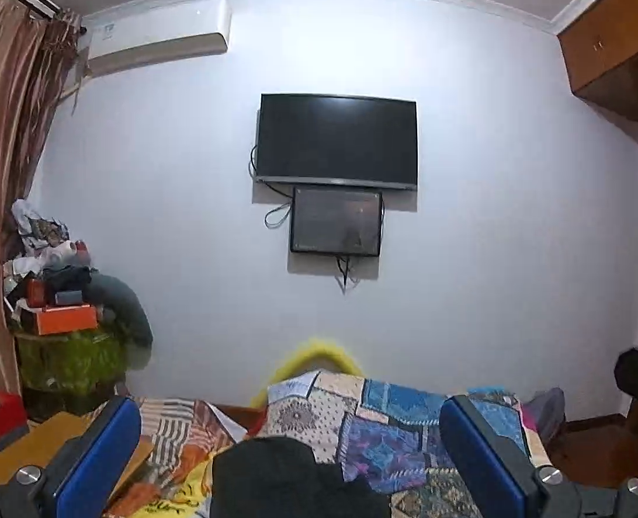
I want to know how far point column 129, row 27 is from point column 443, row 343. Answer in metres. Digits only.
2.32
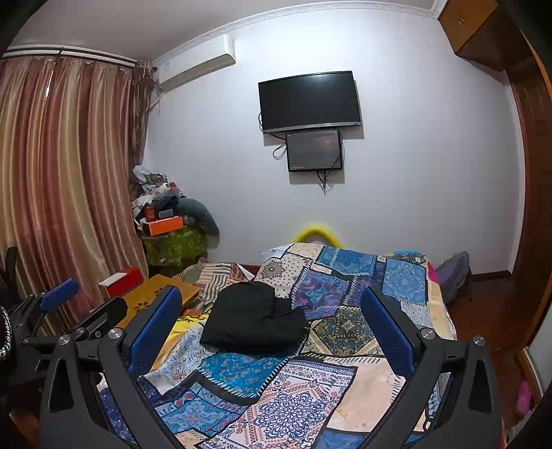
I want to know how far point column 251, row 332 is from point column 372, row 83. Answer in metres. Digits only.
1.68
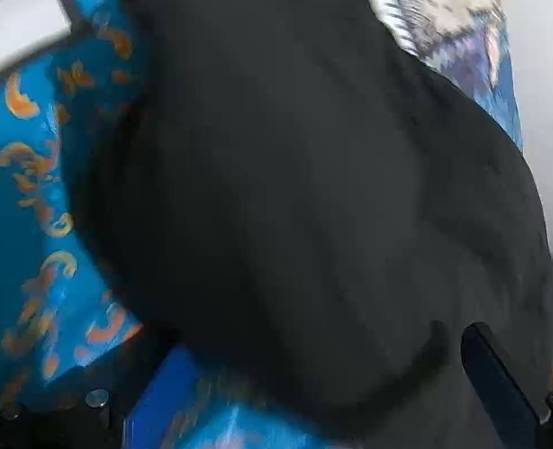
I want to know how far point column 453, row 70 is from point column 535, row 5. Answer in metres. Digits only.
1.04
